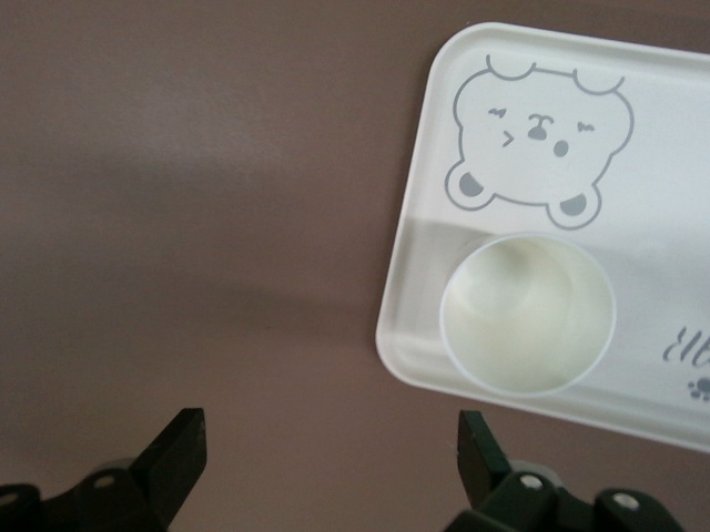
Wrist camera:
Operator: Of the tray at (666, 145) and the surface at (122, 205), which is a longer way from the camera?
Robot: The surface at (122, 205)
Operator: between the surface at (317, 164) and the surface at (17, 338) which is further from camera
Robot: The surface at (17, 338)
Operator: Can you tell how far the cup at (527, 315) is from the camera?
Robot: Roughly 27.3cm
Operator: Give the 3D distance separating the cup at (527, 315) and the surface at (677, 279).
Robot: Roughly 9.1cm
